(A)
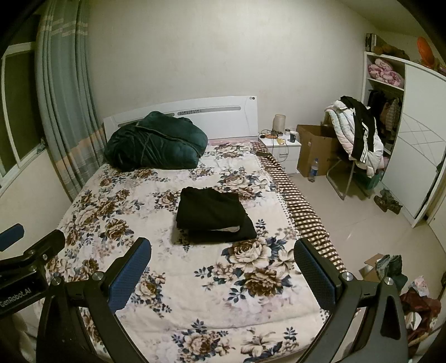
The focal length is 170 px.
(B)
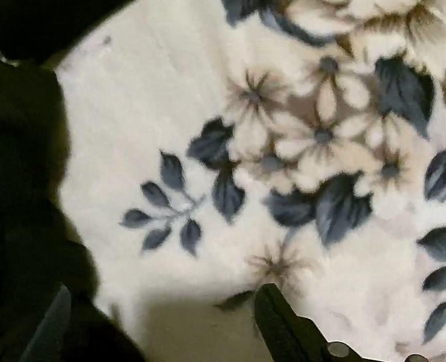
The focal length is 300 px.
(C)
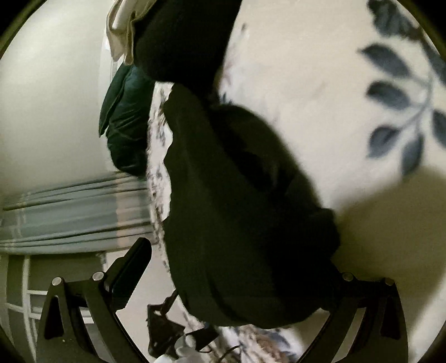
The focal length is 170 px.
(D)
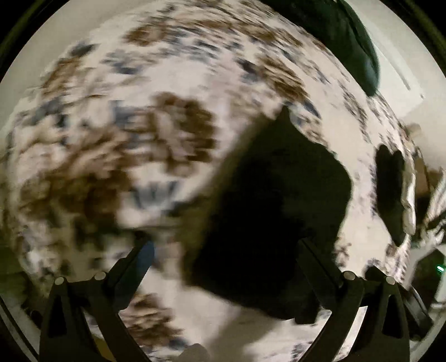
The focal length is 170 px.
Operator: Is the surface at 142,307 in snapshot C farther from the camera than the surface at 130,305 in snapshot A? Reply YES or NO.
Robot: YES
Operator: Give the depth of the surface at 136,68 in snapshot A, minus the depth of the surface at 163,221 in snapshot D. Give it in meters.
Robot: 1.11
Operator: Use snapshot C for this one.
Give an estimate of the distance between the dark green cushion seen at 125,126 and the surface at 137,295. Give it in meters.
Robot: 1.12
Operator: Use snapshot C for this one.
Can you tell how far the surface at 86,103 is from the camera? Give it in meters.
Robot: 0.92
